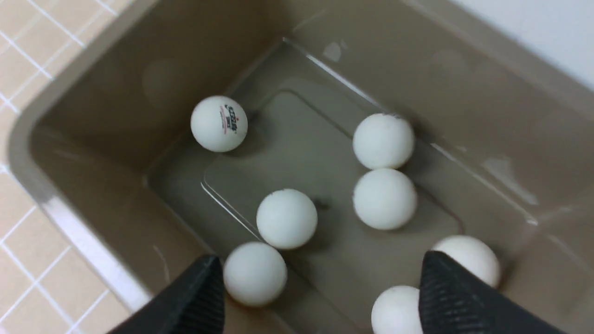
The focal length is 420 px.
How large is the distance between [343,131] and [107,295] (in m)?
0.208

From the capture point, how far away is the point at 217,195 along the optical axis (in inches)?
12.24

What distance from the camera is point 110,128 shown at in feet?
0.924

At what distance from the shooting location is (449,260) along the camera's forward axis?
0.106 m

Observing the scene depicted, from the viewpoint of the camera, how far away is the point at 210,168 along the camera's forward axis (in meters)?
0.317

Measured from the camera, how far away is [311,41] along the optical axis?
326 millimetres

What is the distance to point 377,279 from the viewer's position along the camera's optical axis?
28.2 centimetres

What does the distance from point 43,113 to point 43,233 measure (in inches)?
4.81

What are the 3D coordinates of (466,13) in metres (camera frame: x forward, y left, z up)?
(0.222, -0.084, 0.085)

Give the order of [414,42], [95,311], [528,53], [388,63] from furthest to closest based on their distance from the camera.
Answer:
1. [95,311]
2. [388,63]
3. [414,42]
4. [528,53]

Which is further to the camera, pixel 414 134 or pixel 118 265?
pixel 414 134

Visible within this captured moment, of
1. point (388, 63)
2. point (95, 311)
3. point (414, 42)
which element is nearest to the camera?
point (414, 42)

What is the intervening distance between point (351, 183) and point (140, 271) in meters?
0.150

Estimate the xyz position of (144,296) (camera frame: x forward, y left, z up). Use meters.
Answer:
(0.207, 0.079, -0.060)

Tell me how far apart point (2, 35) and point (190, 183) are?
9.60 inches

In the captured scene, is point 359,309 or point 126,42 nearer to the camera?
point 126,42

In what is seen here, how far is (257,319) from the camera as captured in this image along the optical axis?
0.873ft

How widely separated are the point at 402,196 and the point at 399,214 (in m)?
0.012

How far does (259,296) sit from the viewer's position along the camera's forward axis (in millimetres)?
249

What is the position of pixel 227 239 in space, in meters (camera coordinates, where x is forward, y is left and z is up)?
(0.301, 0.056, -0.047)

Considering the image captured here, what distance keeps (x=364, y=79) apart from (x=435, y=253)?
0.222 m

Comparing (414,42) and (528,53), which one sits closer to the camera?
(528,53)

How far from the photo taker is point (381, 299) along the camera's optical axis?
246 millimetres
